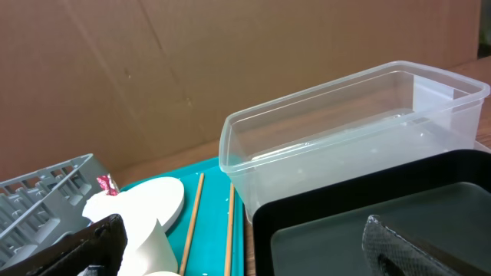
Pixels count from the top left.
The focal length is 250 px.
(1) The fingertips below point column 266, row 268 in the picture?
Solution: No.
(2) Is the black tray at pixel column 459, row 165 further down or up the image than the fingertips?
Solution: In the image, the black tray at pixel column 459, row 165 appears further up.
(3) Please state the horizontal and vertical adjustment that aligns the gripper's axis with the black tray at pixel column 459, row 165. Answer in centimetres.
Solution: Go 24.8 cm right and 7.8 cm down.
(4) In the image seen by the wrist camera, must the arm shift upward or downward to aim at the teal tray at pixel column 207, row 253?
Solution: Looks like down.
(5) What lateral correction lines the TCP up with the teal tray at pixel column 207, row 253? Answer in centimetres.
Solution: Just about 4.8 cm left.
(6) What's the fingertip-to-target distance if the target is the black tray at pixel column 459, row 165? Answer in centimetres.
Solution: It measures 31.3 cm.
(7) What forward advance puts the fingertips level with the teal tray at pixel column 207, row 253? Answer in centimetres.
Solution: 16.1 cm forward.
